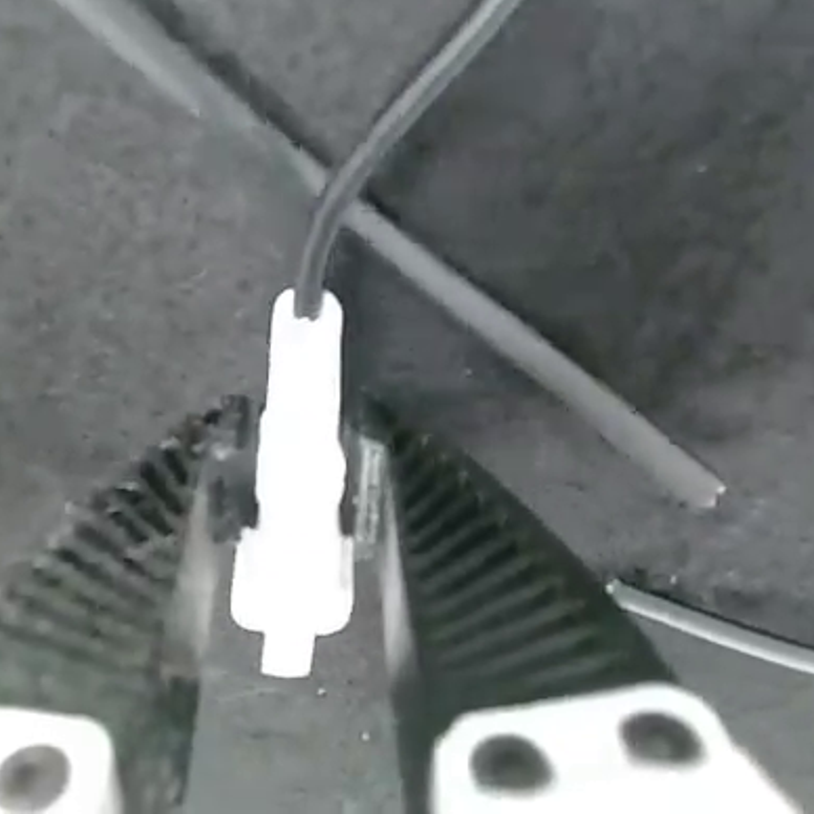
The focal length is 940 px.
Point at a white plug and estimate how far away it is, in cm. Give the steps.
Location: (294, 510)
Edge pixels: (290, 677), (301, 318)
Span in the image = sqrt((301 - 290)^2 + (677 - 318)^2) = 359 px
Physical span: about 4.8 cm
Distance from the camera = focal length * physical span / span in the image = 940 * 4.8 / 359 = 12.6 cm
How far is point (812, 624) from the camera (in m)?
0.161
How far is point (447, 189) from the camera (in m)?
0.115
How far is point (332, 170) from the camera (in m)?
0.113
